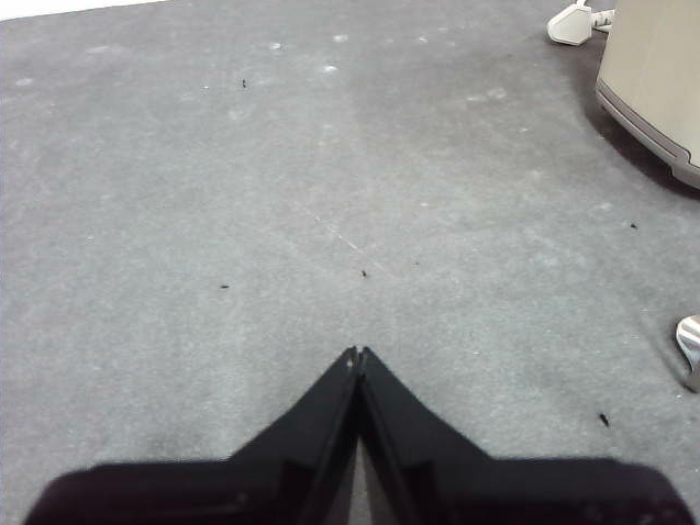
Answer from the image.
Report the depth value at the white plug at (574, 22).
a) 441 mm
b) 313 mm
a)

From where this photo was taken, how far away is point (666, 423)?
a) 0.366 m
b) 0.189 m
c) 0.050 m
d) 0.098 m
b)

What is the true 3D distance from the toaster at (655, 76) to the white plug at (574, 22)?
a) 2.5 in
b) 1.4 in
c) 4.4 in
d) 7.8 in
d)

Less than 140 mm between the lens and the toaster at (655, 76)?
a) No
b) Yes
a)

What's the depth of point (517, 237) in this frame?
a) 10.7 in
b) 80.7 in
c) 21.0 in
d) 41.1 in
a)

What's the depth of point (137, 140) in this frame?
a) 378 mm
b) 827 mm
a)

